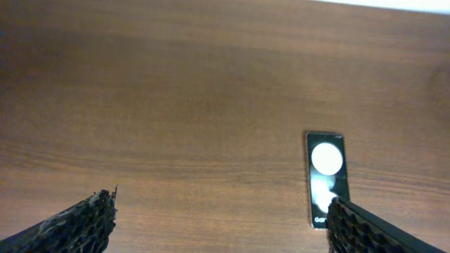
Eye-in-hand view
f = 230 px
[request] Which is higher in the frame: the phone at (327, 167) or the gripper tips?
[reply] The phone at (327, 167) is higher in the frame.
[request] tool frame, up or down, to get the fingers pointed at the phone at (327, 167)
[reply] Go down.
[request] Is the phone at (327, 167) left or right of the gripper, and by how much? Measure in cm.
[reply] 18.3 centimeters right, roughly.
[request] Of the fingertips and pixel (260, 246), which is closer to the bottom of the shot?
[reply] Pixel (260, 246) is closer to the bottom edge than the fingertips.
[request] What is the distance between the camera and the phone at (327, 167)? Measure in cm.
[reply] Its depth is about 40.8 centimeters.
